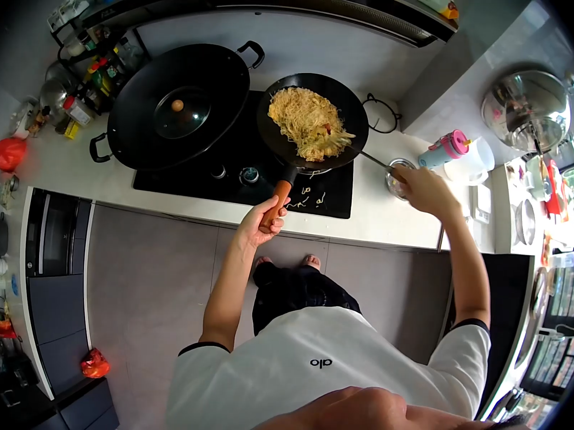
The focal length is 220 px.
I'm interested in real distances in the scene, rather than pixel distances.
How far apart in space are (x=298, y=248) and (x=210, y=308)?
3.433 ft

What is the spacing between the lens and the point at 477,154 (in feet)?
1.806

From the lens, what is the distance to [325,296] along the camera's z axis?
1.741 feet

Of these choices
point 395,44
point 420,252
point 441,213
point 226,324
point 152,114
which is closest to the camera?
point 441,213

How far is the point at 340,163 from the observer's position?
0.614m

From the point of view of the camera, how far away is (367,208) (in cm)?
69.7

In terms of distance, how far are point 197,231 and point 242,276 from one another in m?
0.796

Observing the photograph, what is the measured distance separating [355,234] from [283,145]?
0.349m

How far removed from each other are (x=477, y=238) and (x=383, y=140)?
0.789 m

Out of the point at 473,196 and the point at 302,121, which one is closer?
the point at 302,121

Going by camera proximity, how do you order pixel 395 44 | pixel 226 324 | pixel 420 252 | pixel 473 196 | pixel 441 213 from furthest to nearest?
pixel 420 252, pixel 473 196, pixel 395 44, pixel 226 324, pixel 441 213

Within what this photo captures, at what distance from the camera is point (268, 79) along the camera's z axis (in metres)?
0.682

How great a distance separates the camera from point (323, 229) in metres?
0.663

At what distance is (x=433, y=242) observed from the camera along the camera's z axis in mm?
696

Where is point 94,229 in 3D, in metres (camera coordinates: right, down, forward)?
(-1.482, 0.115, 1.215)

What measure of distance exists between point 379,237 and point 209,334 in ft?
1.885

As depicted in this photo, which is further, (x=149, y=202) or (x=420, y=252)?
(x=420, y=252)

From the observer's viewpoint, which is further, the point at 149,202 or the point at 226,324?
the point at 149,202

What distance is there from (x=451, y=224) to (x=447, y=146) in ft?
1.523

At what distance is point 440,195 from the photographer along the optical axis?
0.288 m

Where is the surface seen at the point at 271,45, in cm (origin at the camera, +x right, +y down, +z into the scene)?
(-5.1, -62.1, 63.0)

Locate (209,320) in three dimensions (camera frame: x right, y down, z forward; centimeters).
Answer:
(-15.3, 21.0, 38.3)

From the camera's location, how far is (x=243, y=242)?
43.7 cm
